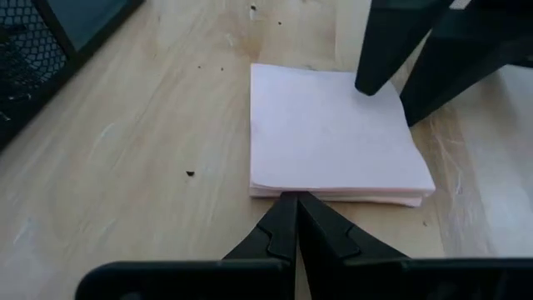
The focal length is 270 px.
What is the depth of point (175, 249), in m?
0.094
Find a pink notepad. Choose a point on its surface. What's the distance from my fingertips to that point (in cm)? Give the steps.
Where the fingertips would meet: pixel (293, 200), depth ~ 11.0 cm
Pink notepad: pixel (334, 148), depth ~ 12.0 cm
Forward = object depth - fingertip depth = 12.0 - 11.0 = 1.0 cm
Right of the fingertips ~ 1.9 cm
Down from the fingertips ~ -2.1 cm
Distance = sqrt(forward**2 + right**2 + down**2) = sqrt(1.0**2 + 1.9**2 + (-2.1)**2) = 3.0 cm
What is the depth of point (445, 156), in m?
0.128
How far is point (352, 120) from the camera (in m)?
0.131
